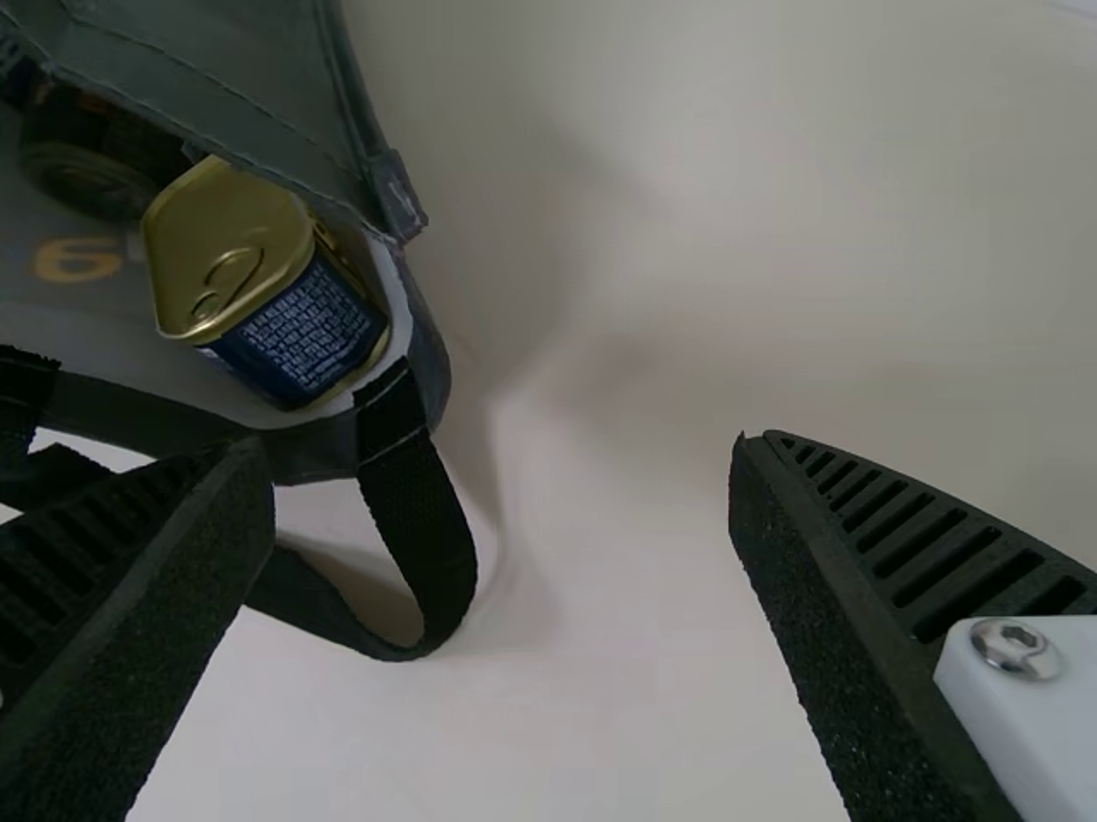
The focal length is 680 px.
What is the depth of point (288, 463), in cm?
21.2
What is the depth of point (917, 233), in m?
0.194
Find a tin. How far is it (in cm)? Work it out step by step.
Location: (252, 283)
Endpoints: (192, 344), (325, 228)
Size in pixels = sqrt((325 - 192)^2 + (344 - 228)^2) = 176 px
Real size ≈ 5.3 cm
Distance = focal length * real size / size in pixels = 680 * 5.3 / 176 = 20.5 cm
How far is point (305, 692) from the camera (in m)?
0.214
